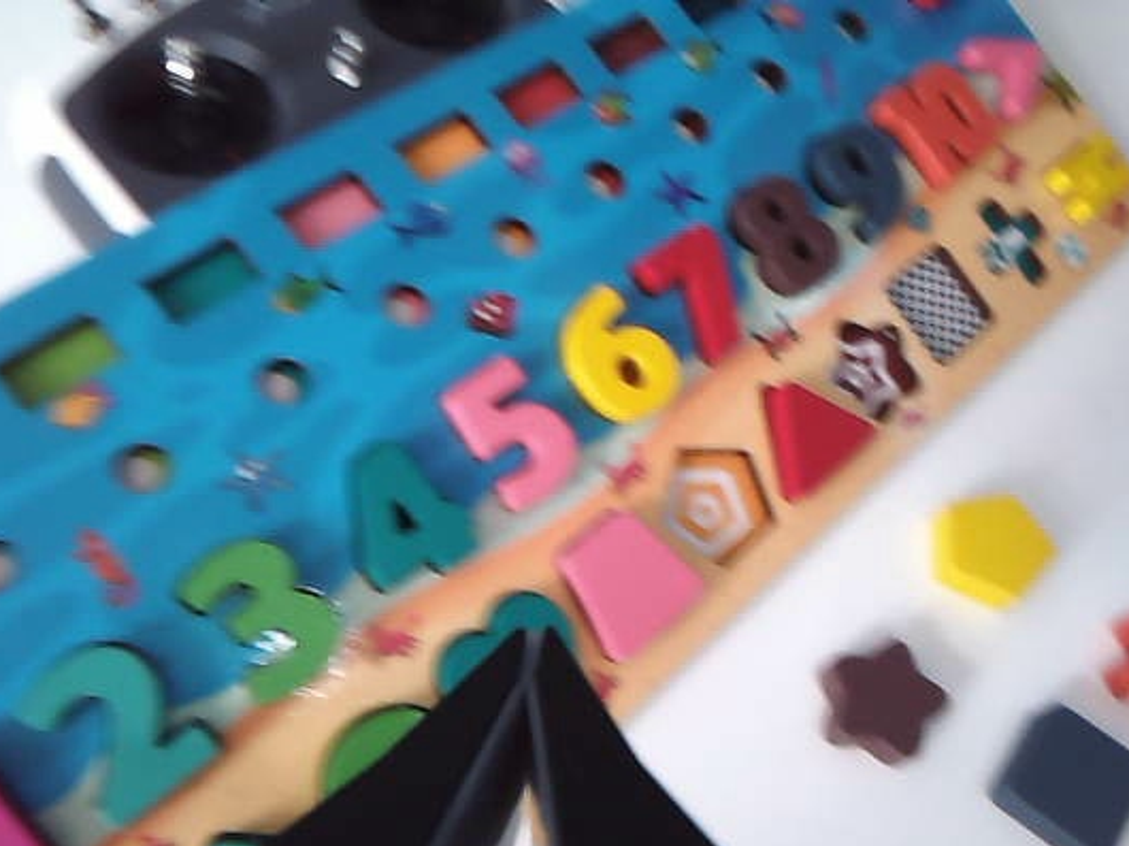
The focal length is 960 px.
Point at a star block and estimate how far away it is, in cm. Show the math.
Location: (885, 700)
Endpoints: (834, 743), (918, 671)
Size in pixels = sqrt((918 - 834)**2 + (743 - 671)**2) = 111 px
Physical size ~ 3.2 cm
Depth = focal length * physical size / size in pixels = 960 * 3.2 / 111 = 27.7 cm
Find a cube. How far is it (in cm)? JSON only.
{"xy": [1072, 783], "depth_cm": 25.9}
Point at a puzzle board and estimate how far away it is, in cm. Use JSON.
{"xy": [207, 427], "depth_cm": 23.4}
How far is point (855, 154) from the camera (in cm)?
31.4
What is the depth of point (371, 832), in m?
0.07
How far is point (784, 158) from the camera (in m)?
0.31
